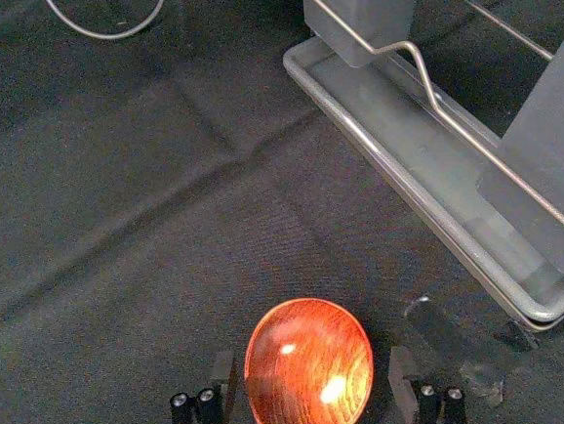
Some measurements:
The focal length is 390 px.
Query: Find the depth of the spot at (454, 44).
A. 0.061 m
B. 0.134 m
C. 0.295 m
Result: C.
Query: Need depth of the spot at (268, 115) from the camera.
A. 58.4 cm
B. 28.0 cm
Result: B.
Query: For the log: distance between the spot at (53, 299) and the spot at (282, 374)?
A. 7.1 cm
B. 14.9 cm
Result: B.
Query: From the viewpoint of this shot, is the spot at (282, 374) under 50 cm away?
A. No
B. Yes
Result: B.
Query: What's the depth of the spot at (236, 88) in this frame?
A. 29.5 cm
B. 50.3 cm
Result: A.
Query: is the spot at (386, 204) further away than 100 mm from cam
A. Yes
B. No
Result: A.
